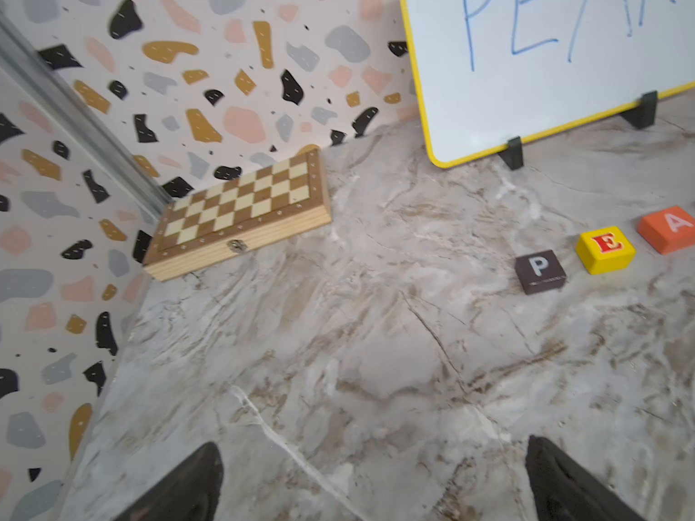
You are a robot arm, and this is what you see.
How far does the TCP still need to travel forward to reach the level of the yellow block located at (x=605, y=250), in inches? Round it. 7
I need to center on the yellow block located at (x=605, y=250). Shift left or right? right
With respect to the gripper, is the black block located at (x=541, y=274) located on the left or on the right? right
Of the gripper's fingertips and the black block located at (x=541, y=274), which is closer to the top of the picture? the black block located at (x=541, y=274)
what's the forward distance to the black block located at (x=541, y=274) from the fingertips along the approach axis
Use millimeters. 164
